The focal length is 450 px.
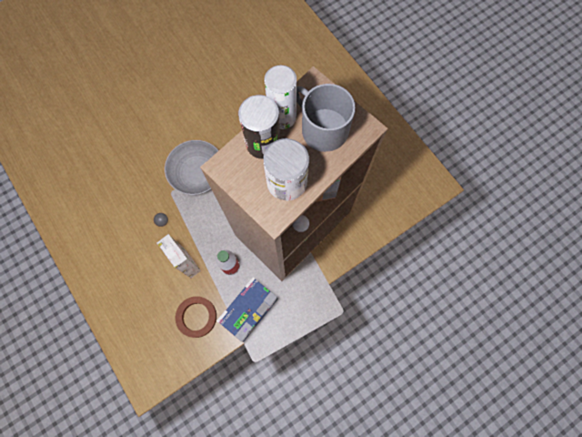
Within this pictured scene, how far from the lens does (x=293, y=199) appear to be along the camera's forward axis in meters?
0.82

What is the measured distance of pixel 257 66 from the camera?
1.51 m

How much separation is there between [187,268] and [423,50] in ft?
5.92

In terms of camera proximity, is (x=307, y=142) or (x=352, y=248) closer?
(x=307, y=142)

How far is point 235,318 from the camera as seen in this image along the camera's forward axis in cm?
121.3

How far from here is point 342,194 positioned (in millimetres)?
1093

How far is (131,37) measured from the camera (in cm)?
154.6

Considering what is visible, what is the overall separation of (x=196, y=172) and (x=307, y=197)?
0.67m

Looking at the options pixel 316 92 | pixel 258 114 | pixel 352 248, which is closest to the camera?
pixel 258 114

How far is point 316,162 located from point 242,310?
55.2 centimetres

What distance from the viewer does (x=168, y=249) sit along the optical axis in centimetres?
114.5

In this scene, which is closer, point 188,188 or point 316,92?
point 316,92

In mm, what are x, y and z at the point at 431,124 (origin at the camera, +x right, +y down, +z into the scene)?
(699, -468, 2220)

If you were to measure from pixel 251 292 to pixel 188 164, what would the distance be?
18.30 inches

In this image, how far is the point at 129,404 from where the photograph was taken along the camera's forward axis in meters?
1.86

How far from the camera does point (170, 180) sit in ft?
4.43

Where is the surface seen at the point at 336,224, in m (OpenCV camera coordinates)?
(0.135, 0.018, 1.338)
